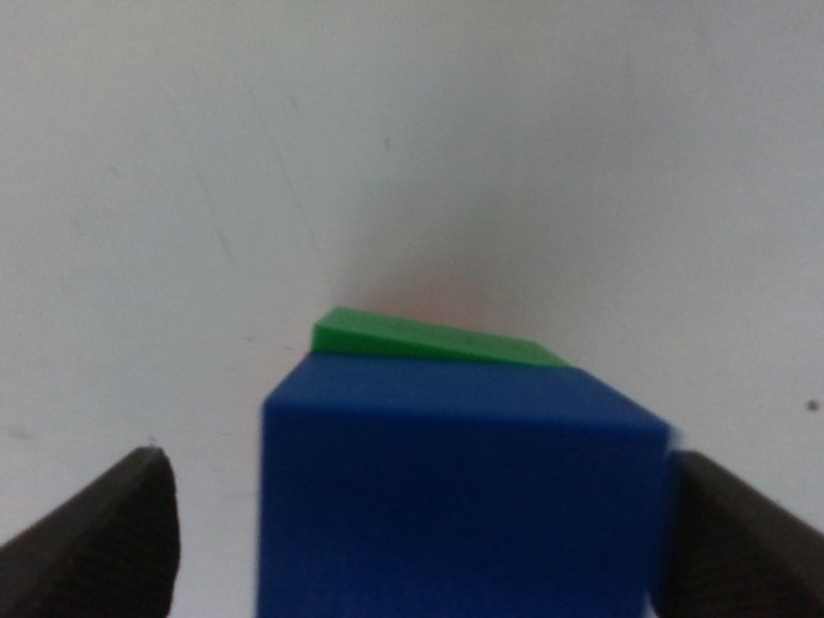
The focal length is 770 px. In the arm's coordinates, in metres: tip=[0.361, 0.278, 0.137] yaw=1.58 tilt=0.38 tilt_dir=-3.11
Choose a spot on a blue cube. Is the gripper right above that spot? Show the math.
Blue cube: pixel (462, 500)
Spot straight below the gripper: (401, 508)
Gap right in the picture ~ 0.010 m
Gap up in the picture ~ 0.002 m
Picture right, in the arm's axes = (cos(yaw), sin(yaw)) = (cos(1.58), sin(1.58)) = (-0.009, 1.000)
Picture up, in the arm's axes = (-sin(yaw), cos(yaw)) = (-1.000, -0.009)
Move = gap right * picture right + gap up * picture up = 0.010 * (-0.009, 1.000) + 0.002 * (-1.000, -0.009) = (-0.002, 0.010) m
New position = tip + move = (0.361, 0.278) + (-0.002, 0.010) = (0.359, 0.288) m
Length of the move = sqrt((-0.002)**2 + 0.010**2) = 0.010 m
Lined up (within 0.02 m)? 0.010 < 0.02, so yes
